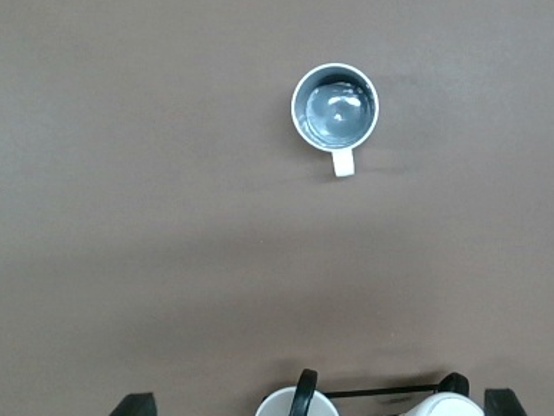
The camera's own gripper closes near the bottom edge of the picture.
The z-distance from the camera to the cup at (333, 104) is 58.3 centimeters.
